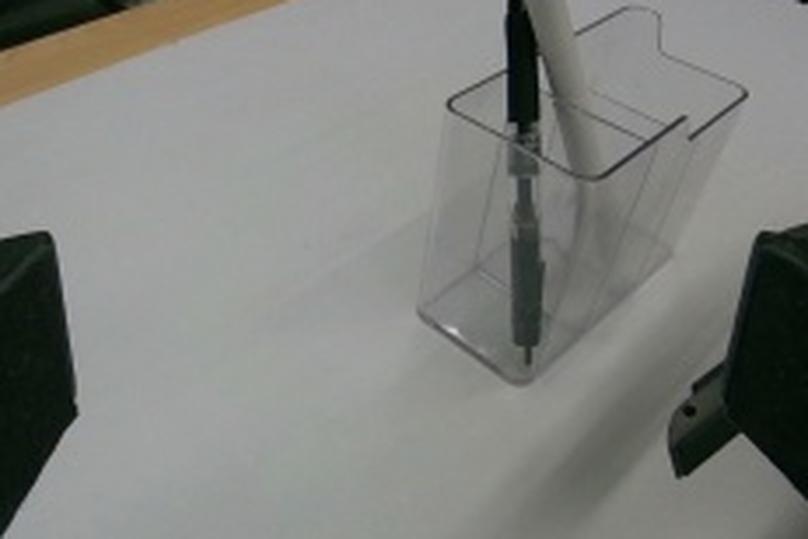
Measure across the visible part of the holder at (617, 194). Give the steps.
True size: about 15.5 cm
Opposite edges: (433, 328), (663, 54)
Size in pixels = sqrt((663 - 433)^2 + (328 - 54)^2) = 358 px
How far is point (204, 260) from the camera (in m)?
0.355
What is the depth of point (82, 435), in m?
0.284
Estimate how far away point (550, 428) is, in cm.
29.4
